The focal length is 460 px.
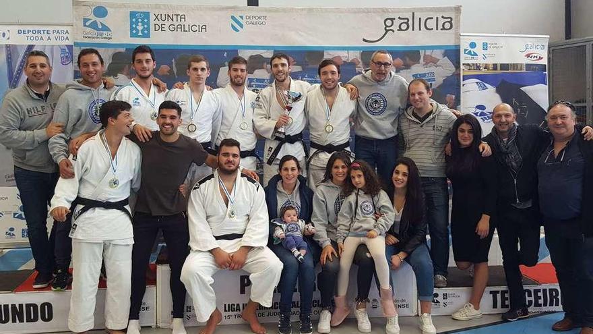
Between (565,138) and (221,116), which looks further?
(221,116)

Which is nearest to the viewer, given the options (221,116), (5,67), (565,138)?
(565,138)

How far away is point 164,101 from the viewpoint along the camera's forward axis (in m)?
3.54

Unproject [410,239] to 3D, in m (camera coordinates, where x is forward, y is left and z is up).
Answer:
(3.68, -0.90, -0.57)

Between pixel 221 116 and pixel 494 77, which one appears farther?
pixel 494 77

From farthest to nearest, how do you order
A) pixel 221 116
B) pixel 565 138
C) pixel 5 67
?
pixel 5 67 → pixel 221 116 → pixel 565 138

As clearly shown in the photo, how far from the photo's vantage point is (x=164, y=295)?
3.60 meters

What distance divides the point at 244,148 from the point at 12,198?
286cm

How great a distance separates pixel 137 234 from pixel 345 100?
80.2 inches

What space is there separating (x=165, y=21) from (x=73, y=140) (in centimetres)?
202

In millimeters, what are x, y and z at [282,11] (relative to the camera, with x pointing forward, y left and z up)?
(5023, 157, 1676)

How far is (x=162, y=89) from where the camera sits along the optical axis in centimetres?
385

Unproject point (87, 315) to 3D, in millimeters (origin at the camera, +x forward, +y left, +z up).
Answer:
(3197, 1440, -1020)

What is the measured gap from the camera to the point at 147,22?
488 centimetres

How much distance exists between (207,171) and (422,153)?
1.84m

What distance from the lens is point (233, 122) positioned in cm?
399

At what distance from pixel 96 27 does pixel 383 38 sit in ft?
9.96

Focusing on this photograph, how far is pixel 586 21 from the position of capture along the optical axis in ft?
22.6

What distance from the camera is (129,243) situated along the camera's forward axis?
332 cm

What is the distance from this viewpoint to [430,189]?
3.88 m

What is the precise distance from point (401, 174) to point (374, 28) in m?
2.14

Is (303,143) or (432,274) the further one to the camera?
(303,143)

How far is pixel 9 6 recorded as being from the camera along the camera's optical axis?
596 centimetres
